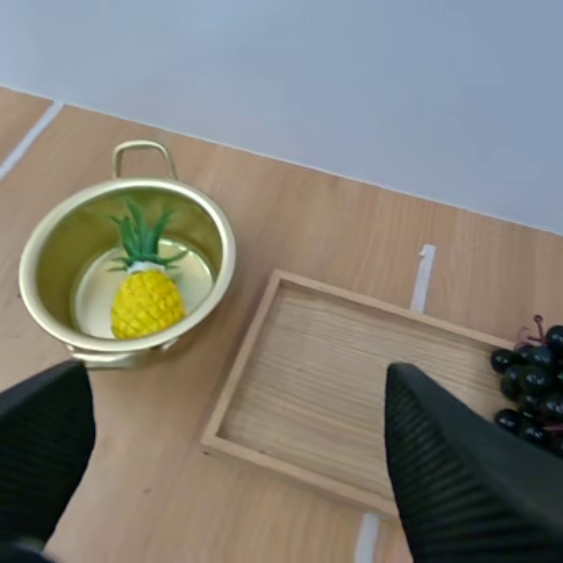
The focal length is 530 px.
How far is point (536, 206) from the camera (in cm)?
51.4
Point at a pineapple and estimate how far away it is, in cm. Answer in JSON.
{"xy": [147, 305], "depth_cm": 40.5}
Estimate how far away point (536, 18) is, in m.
0.37
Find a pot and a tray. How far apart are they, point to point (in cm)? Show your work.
Pot: at (68, 284), depth ≈ 45.0 cm
Tray: at (298, 414), depth ≈ 40.8 cm
Difference across the image ≈ 21.9 cm
Depth difference = 45.0 - 40.8 = 4.2 cm
Distance = √(difference across the image² + depth difference²) = √(21.9² + 4.2²) = 22.3 cm
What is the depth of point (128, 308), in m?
0.41
